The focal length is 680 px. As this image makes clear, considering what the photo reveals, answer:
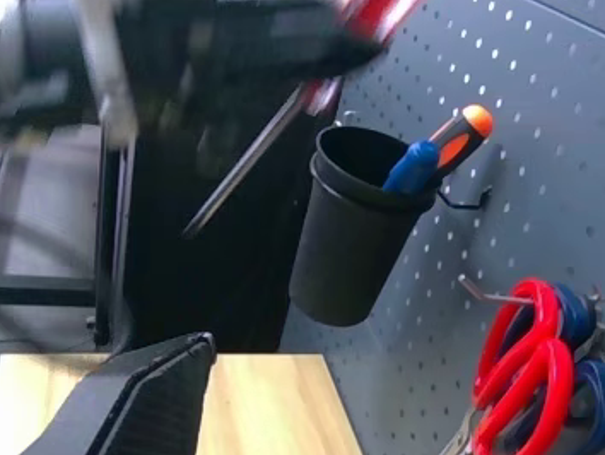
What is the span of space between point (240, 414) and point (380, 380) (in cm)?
13.8

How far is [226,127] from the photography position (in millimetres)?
306

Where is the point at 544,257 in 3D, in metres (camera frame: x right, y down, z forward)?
(0.130, 0.015, 0.348)

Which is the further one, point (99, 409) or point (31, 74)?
point (31, 74)

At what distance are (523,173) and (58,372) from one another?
0.440 m

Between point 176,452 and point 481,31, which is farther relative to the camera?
point 481,31

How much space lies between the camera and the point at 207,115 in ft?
0.978

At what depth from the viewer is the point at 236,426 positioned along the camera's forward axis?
584mm

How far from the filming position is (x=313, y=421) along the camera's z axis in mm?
602

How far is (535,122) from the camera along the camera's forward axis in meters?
0.379

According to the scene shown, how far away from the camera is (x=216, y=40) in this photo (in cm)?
28.1

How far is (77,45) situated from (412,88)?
12.74 inches

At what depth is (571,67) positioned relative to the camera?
35.3 centimetres

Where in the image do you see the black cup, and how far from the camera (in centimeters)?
(351, 223), 41.8 centimeters

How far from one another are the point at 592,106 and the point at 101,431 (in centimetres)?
32.0

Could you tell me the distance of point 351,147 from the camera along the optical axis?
453 millimetres

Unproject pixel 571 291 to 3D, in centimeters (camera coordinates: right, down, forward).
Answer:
(12.9, 3.0, 30.8)

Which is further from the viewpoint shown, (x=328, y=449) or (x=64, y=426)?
(x=328, y=449)
